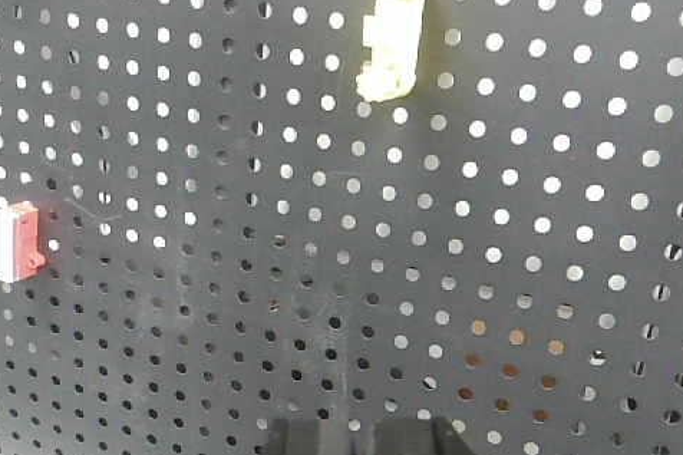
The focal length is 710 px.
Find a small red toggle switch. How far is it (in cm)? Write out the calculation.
Location: (16, 240)
Endpoints: (18, 203), (18, 280)
Size in the image = 280 - 203 = 77 px
True size ≈ 4.0 cm
Depth = focal length · true size / size in the image = 710 · 4.0 / 77 = 36.9 cm
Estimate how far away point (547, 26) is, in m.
0.26
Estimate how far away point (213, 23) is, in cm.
30.7
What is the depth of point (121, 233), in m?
0.36
